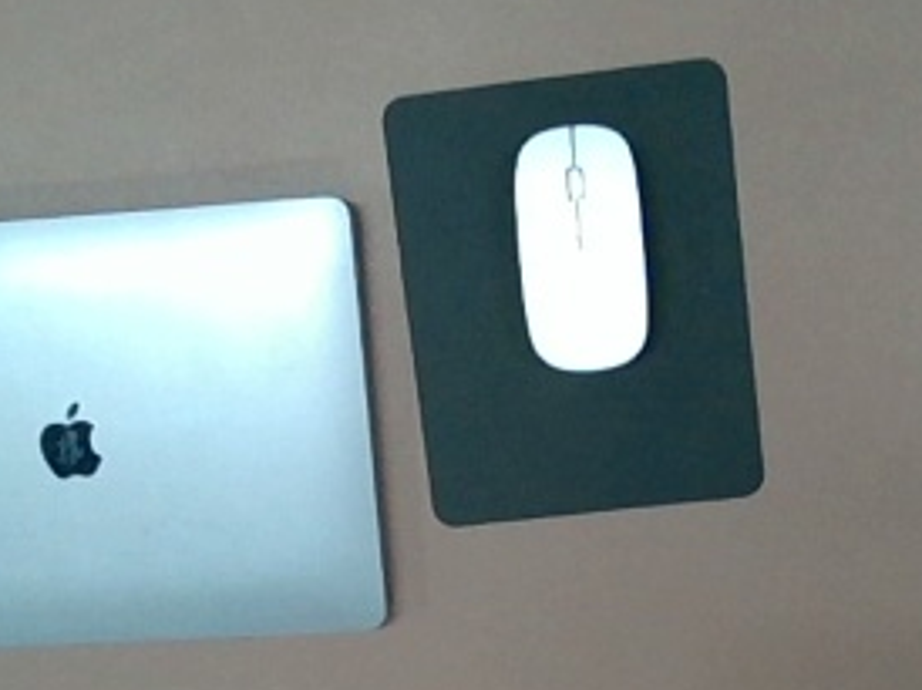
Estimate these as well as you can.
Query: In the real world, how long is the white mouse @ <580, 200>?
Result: approximately 0.114 metres
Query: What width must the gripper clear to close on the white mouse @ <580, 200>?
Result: approximately 0.058 metres
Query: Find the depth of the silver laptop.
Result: approximately 0.645 metres
